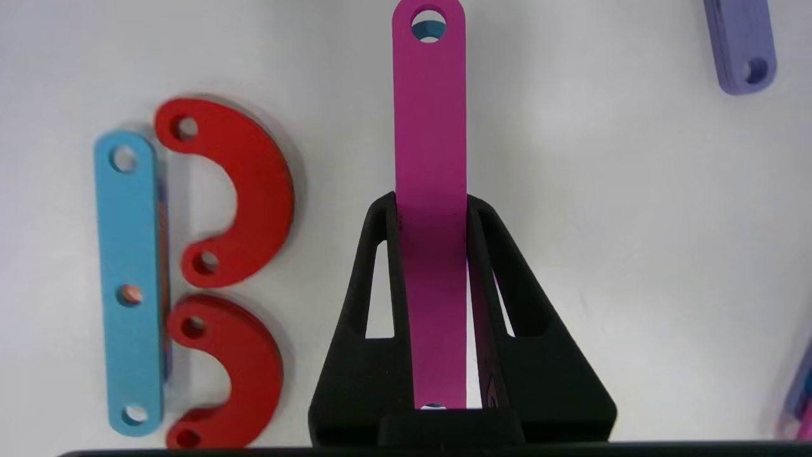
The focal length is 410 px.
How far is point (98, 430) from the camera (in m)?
0.17
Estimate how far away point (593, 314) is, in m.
0.18
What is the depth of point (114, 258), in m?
0.15
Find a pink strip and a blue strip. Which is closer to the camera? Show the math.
Pink strip: pixel (430, 127), depth ~ 11.0 cm
Blue strip: pixel (130, 282), depth ~ 15.2 cm
Compare the depths: 11.0 < 15.2
Closer to the camera: pink strip
